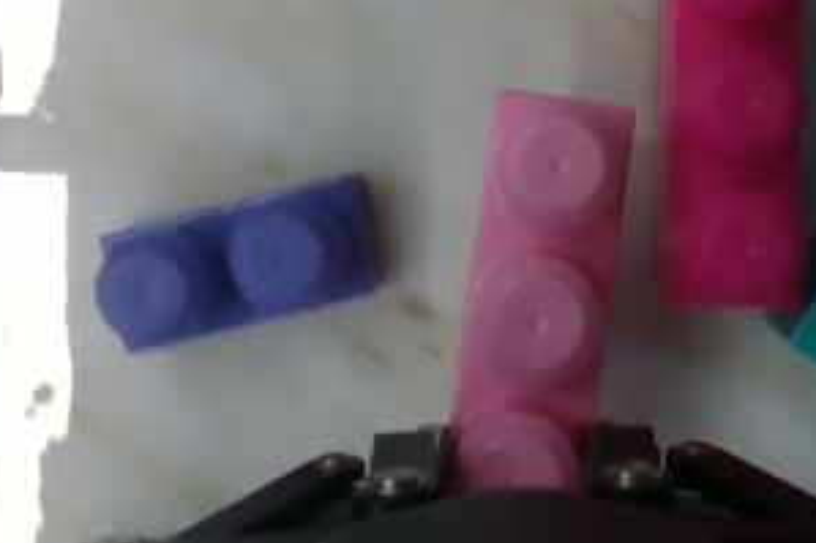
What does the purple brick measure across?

1.1 inches.

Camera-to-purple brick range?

11.1 inches.

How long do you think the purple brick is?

2.6 inches.

